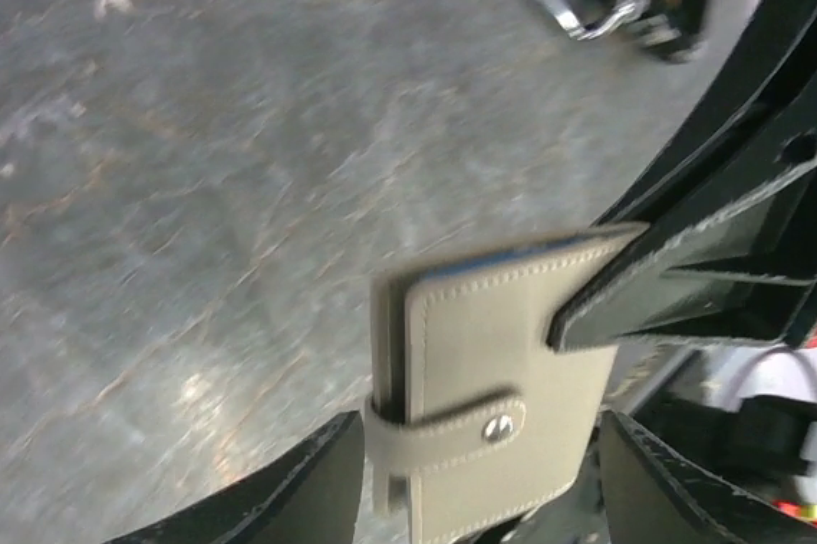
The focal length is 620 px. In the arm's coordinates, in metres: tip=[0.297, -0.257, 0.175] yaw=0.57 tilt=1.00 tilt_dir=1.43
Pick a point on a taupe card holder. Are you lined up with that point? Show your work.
Taupe card holder: pixel (481, 408)
Going straight down, the gripper lands at: (416, 403)
Error right in the image: about 0.020 m
Error up in the image: about -0.004 m
Image right, in the arm's axes = (cos(yaw), sin(yaw)) = (cos(0.57), sin(0.57)) = (0.842, 0.540)
Image up, in the arm's axes = (-sin(yaw), cos(yaw)) = (-0.540, 0.842)
Move = error right * image right + error up * image up = 0.020 * (0.842, 0.540) + (-0.004) * (-0.540, 0.842) = (0.019, 0.007) m
Target = tip + move = (0.297, -0.257) + (0.019, 0.007) = (0.316, -0.250) m
Distance to move = sqrt(0.019^2 + 0.007^2) = 0.02025 m
Lined up (within 0.02 m)? 0.02025 >= 0.02, so no
